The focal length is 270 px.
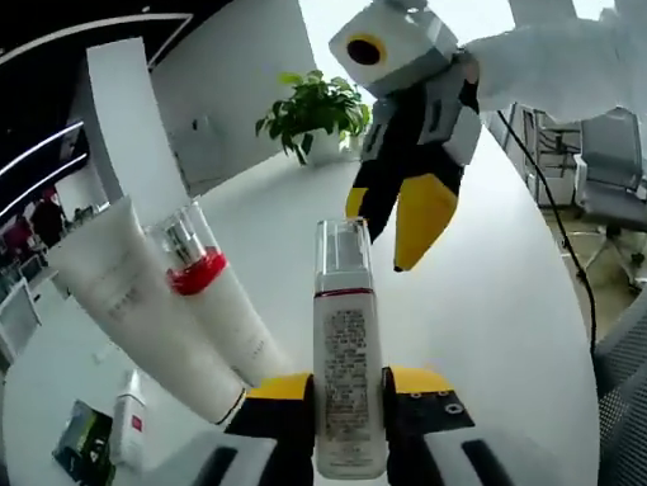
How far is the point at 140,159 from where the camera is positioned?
2185 millimetres

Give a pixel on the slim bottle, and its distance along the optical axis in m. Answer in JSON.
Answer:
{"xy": [346, 361], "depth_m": 0.097}

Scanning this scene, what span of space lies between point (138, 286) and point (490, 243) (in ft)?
1.165

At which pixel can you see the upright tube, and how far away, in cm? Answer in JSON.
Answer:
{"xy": [140, 303], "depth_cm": 11.7}

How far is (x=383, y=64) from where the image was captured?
14.5 cm

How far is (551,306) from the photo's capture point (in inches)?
7.09

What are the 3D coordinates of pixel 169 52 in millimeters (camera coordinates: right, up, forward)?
(-2148, 2534, 2465)

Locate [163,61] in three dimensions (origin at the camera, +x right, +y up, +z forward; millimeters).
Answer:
(-2285, 2477, 2556)

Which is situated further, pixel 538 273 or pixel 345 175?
pixel 345 175

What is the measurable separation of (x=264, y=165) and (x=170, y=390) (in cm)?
125.3

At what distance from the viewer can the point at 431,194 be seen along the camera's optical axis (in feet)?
0.406

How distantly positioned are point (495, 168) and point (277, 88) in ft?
7.950

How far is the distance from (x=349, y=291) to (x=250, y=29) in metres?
3.055

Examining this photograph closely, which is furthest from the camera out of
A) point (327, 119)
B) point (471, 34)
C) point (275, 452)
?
point (471, 34)

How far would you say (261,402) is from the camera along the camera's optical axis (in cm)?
7.7

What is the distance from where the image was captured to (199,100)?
8.767 feet

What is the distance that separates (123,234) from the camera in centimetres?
11.4

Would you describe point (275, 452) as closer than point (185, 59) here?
Yes

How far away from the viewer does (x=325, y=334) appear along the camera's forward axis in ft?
0.340

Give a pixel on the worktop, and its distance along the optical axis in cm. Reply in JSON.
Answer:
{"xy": [495, 310], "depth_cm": 20.6}
